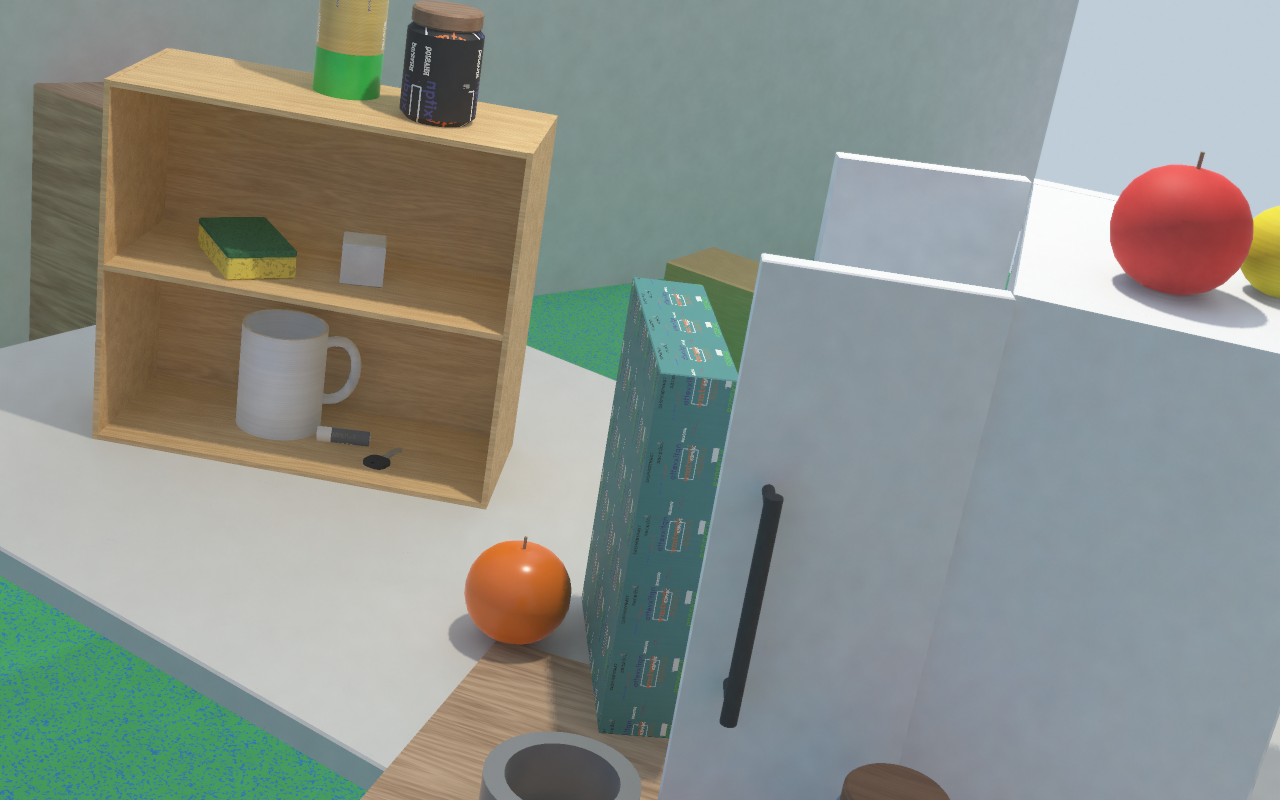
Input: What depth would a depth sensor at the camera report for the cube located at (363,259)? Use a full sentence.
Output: The camera is separated from the cube located at (363,259) by 1.52m.
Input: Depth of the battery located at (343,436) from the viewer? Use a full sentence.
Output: Seen from the camera, the battery located at (343,436) lies at a depth of 1.60m.
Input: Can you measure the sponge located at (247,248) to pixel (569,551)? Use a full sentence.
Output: Measured point to point, the sponge located at (247,248) and pixel (569,551) are 0.39m apart.
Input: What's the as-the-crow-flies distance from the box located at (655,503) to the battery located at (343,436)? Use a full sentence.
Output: The vector from the box located at (655,503) to the battery located at (343,436) has a length of 0.53m.
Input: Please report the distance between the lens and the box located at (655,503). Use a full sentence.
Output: The range from the camera to the box located at (655,503) is 1.16m.
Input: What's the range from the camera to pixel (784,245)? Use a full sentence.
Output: Seen from the camera, pixel (784,245) lies at a depth of 5.46m.
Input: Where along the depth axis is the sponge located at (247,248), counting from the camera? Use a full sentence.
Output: The camera is separated from the sponge located at (247,248) by 1.50m.
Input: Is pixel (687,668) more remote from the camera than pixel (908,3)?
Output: No.
